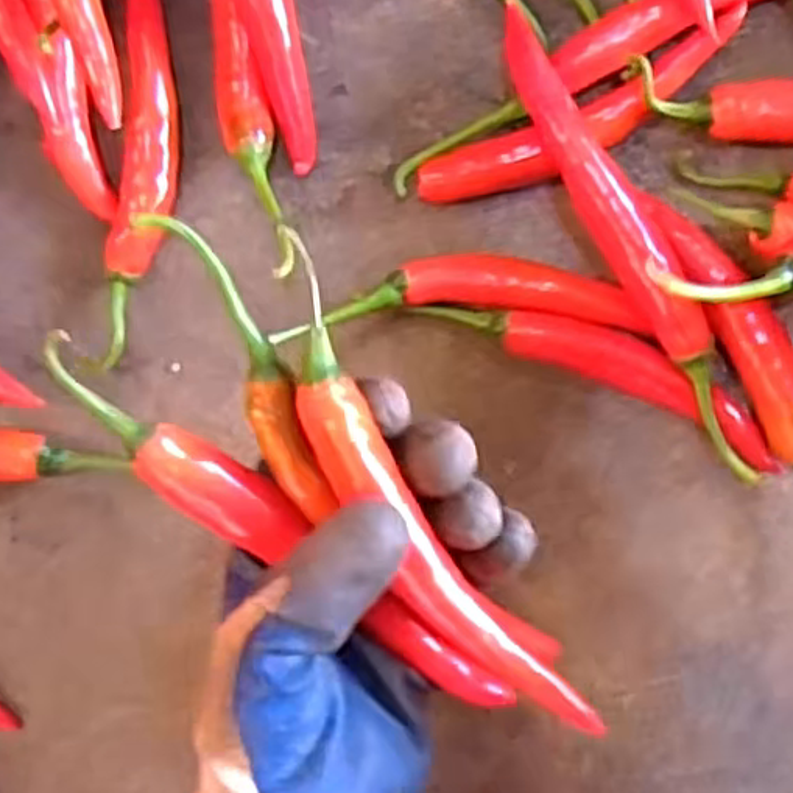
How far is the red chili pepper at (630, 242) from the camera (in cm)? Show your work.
Edge pixels: (503, 46), (759, 477)
Actual size: about 17.7 cm
Size in the image = sqrt((759 - 503)^2 + (477 - 46)^2) = 501 px
Focal length: about 980 px
Distance from the camera = focal length * actual size / size in the image = 980 * 17.7 / 501 = 34.6 cm
